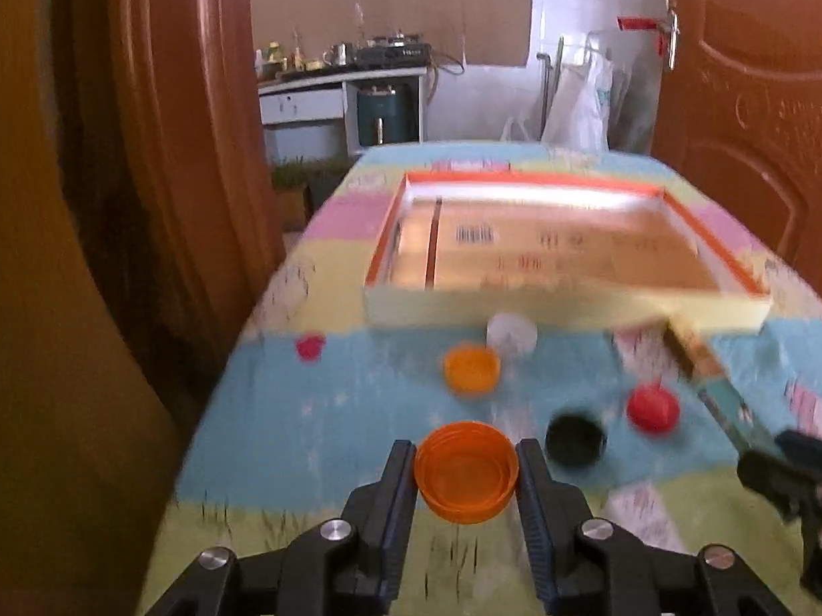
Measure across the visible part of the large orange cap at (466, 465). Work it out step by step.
Physical size ≈ 2.9 cm
Opposite edges: (466, 421), (466, 525)
Size in the image = 525 − 421 = 104 px
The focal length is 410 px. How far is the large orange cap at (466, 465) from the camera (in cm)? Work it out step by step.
Distance from the camera = focal length × physical size / size in the image = 410 × 2.9 / 104 = 11.4 cm
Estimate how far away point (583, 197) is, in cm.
42.4
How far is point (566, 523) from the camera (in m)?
0.078
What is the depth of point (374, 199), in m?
0.437
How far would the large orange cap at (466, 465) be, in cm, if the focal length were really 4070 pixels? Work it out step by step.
Distance from the camera = focal length × physical size / size in the image = 4070 × 2.9 / 104 = 113.5 cm
